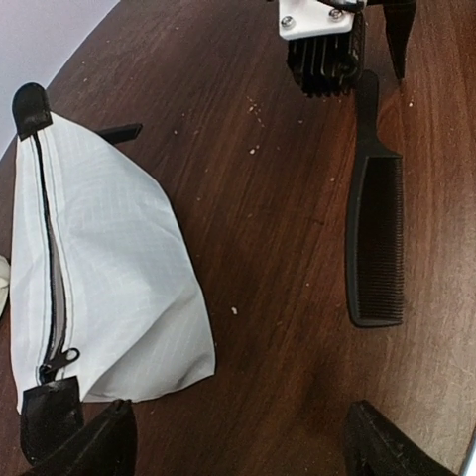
The off-center distance of the slim black comb at [374, 270] from the gripper centerline is 8 cm right.
Moving straight along its axis, the tool tip reaches the level of the zip after 3 cm.
The approach depth from the fingertips to the slim black comb at [374, 270] is about 10 cm.
To line the gripper up with the zip, it needs to move 8 cm left.
The white pouch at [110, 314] lies to the gripper's left.
